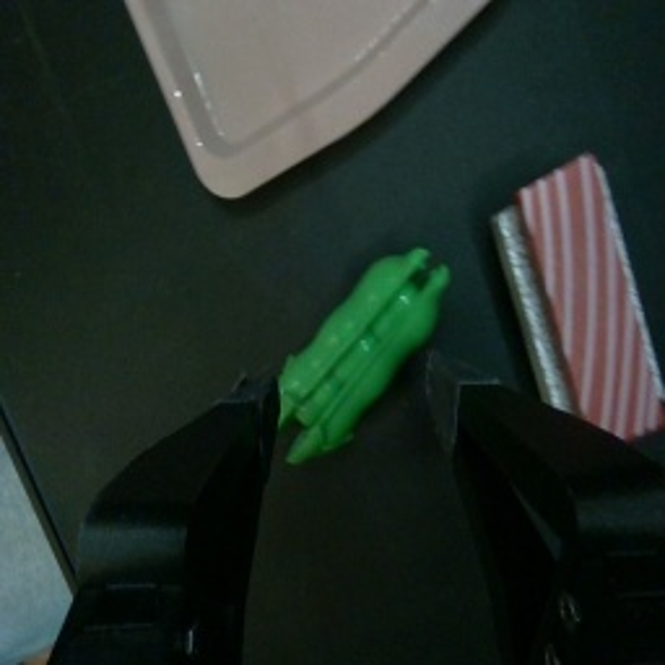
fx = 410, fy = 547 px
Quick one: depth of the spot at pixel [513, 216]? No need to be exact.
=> 15 centimetres, roughly.
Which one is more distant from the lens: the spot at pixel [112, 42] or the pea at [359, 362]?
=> The more distant is the spot at pixel [112, 42].
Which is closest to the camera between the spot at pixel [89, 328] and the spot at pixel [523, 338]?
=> Should be the spot at pixel [523, 338].
